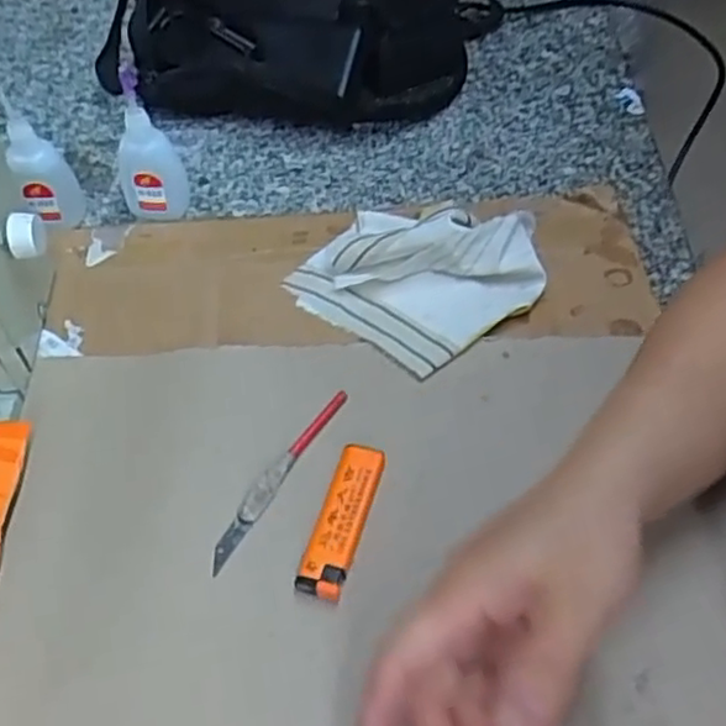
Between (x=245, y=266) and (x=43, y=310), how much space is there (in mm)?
129

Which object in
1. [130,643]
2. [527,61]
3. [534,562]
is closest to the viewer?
[534,562]

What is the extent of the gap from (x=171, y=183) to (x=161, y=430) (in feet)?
0.626

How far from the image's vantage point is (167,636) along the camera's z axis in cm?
39.1

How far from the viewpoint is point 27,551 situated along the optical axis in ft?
1.345

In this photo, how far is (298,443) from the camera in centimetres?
44.8

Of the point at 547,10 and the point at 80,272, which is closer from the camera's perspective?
the point at 80,272

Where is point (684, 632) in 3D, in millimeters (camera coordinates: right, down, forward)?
(156, 131, 397)

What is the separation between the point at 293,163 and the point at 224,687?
1.257 feet

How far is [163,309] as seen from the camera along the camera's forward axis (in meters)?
0.514

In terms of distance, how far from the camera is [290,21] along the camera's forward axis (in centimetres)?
63.5

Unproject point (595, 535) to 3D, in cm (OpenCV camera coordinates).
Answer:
(8.6, 6.4, 30.4)

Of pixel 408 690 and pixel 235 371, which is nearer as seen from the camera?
pixel 408 690

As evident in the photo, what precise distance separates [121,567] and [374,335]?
194 millimetres

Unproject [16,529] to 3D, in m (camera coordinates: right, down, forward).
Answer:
(-0.175, 0.084, 0.415)

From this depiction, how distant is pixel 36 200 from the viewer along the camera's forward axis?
1.814ft

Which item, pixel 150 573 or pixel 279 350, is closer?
pixel 150 573

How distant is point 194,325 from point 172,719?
0.752ft

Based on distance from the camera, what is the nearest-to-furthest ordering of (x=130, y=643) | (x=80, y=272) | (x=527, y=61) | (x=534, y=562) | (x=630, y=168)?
(x=534, y=562) → (x=130, y=643) → (x=80, y=272) → (x=630, y=168) → (x=527, y=61)

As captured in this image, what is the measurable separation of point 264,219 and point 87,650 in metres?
0.310

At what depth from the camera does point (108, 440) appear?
45.1 centimetres

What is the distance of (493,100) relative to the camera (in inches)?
25.84

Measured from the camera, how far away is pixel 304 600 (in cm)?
40.1
